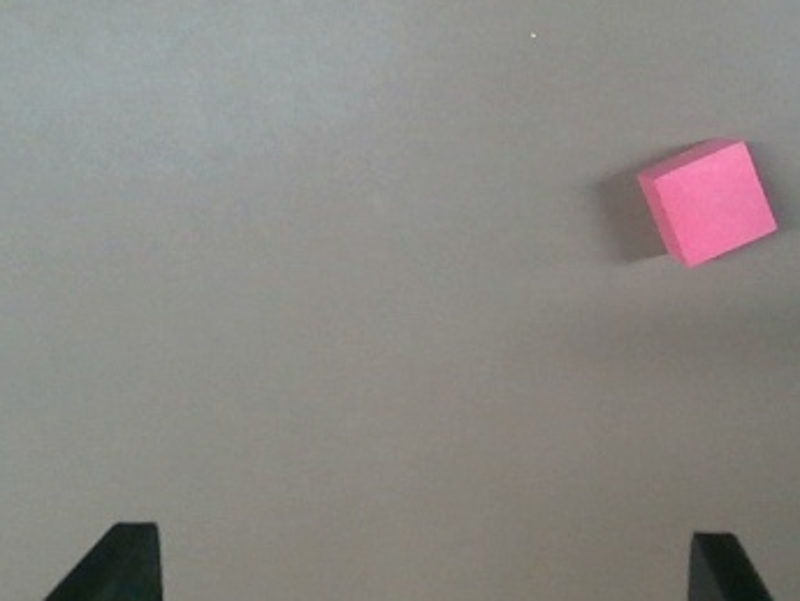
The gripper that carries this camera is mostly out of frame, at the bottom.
The gripper needs to line up with the red foam cube at pixel (x=708, y=200); what side-to-side move does that take in cm? Answer: right by 14.6 cm
tcp to the red foam cube at pixel (x=708, y=200) along the approach axis, how far
In cm, please. Answer: 38.5 cm
Looking through the gripper camera, what's the vertical distance between the gripper's aim line and the red foam cube at pixel (x=708, y=200) in cm? Answer: up by 5.4 cm
